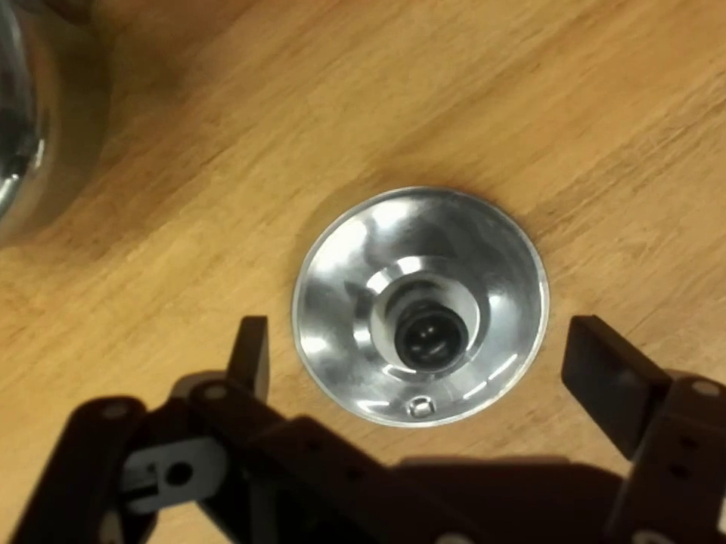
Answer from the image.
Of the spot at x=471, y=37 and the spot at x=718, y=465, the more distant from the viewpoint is the spot at x=471, y=37.
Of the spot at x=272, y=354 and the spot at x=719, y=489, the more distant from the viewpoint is the spot at x=272, y=354.
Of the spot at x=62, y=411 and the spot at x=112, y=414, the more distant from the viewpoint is the spot at x=62, y=411.
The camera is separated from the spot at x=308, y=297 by 8.1 inches.
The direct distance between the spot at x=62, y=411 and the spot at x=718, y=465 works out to 8.8 inches.
